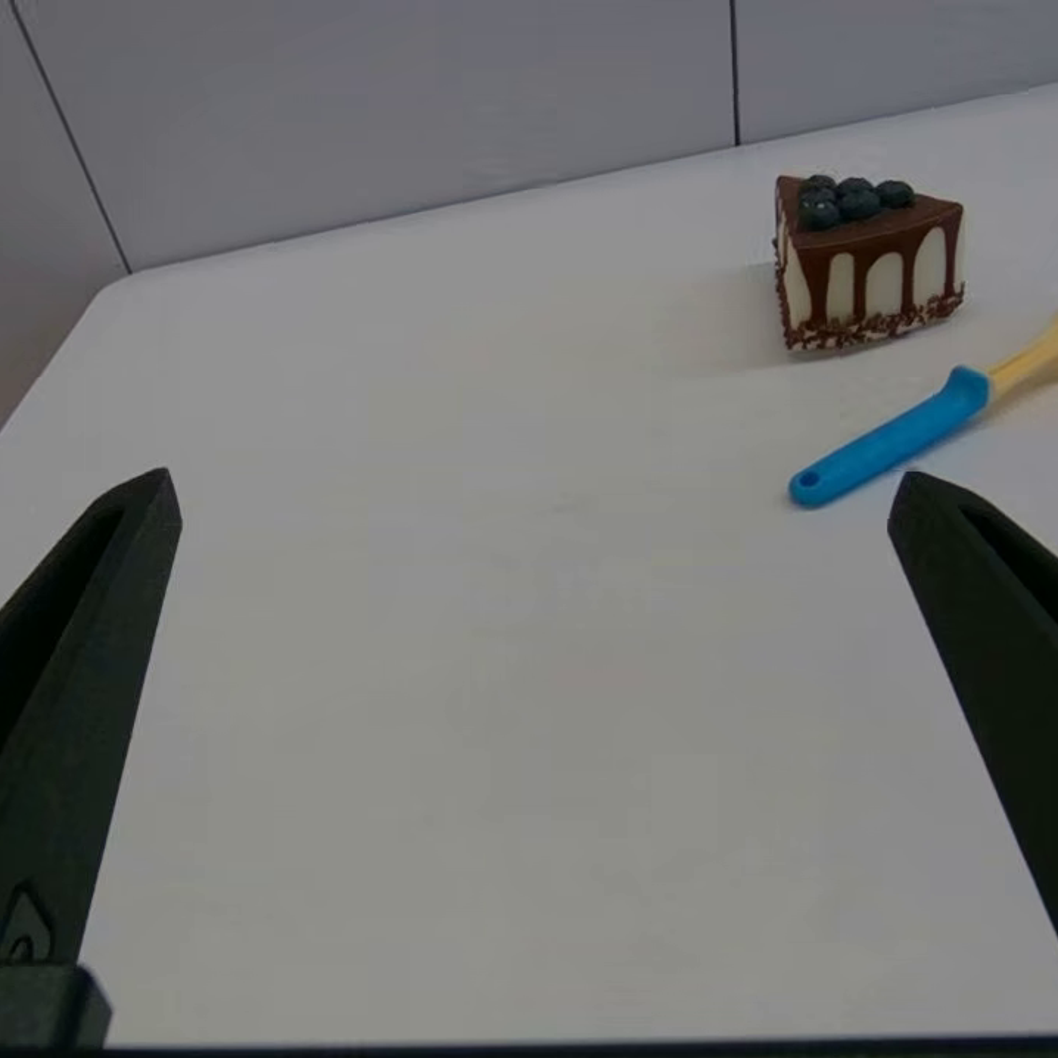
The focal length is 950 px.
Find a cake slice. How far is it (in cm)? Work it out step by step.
Position in the image: (865, 240)
Endpoints: (868, 184), (868, 341)
Size in the image = 341 − 184 = 157 px
Actual size ≈ 5.9 cm
Distance = focal length × actual size / size in the image = 950 × 5.9 / 157 = 35.7 cm
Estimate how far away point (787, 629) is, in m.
0.272
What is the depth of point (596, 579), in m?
0.305
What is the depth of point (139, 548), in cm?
10.5
